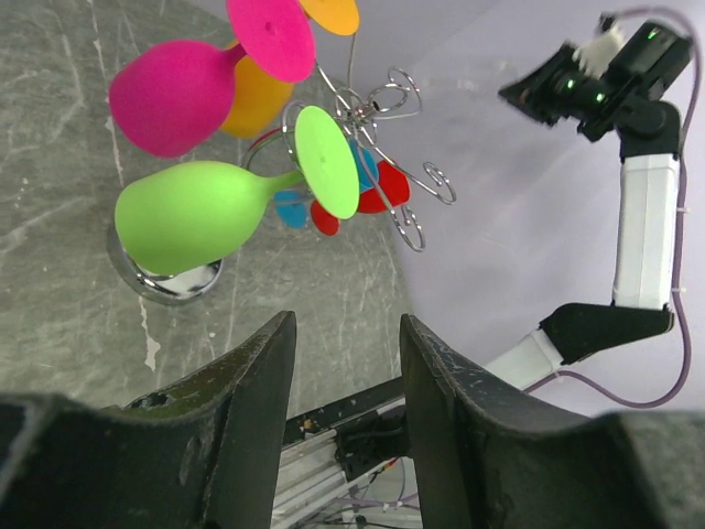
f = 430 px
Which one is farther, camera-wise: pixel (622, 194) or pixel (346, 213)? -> pixel (622, 194)
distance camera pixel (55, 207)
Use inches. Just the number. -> 18.1
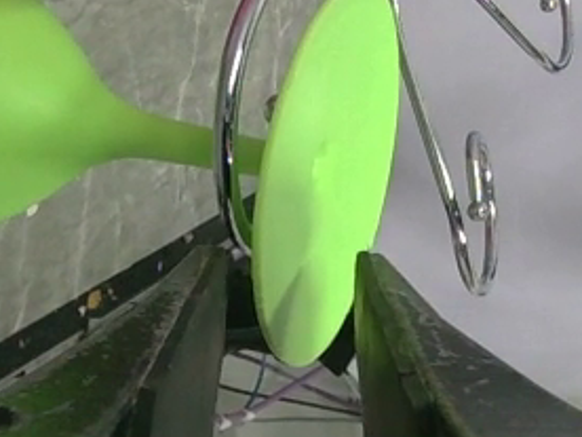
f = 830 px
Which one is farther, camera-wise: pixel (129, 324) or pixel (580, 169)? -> pixel (580, 169)
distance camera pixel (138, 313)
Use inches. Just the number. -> 4.2
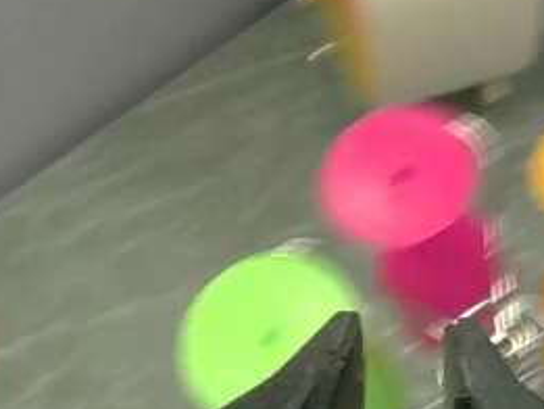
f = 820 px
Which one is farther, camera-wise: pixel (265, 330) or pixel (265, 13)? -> pixel (265, 13)
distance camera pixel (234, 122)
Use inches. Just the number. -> 34.5
